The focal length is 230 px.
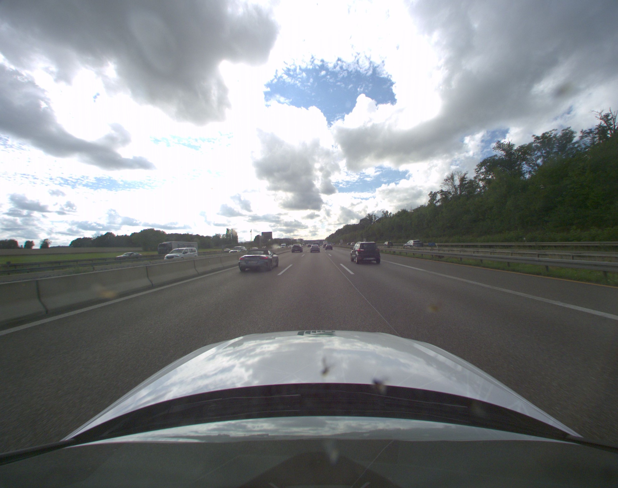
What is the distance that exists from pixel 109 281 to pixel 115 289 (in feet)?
0.96

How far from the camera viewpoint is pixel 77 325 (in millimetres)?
4606

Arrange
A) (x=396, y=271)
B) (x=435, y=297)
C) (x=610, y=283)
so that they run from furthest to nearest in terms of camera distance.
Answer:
(x=396, y=271) → (x=610, y=283) → (x=435, y=297)

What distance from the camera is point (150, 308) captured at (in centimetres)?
581

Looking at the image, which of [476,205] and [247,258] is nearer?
[247,258]

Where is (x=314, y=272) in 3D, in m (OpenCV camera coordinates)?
(0.05, 1.58, 12.30)

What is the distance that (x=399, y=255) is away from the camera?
83.1 feet

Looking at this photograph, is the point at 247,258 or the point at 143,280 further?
the point at 247,258

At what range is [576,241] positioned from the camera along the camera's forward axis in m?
21.0

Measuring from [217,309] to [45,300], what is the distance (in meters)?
4.24

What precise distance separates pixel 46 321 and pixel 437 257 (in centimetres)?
2151

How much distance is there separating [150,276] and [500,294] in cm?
1200

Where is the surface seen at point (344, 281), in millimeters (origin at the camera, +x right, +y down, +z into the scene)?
(1238, 1520, 9271)

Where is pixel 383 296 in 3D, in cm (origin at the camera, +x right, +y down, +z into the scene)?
(195, 149, 645)

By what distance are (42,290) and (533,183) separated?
164 feet

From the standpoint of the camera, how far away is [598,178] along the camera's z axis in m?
24.1

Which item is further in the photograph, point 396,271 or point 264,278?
point 396,271

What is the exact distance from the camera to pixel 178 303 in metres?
6.27

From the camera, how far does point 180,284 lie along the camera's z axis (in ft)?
30.8

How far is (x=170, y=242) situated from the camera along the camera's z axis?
64763mm

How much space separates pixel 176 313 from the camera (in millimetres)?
5235

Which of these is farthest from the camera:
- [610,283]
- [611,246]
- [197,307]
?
[611,246]

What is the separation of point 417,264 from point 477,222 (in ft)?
103
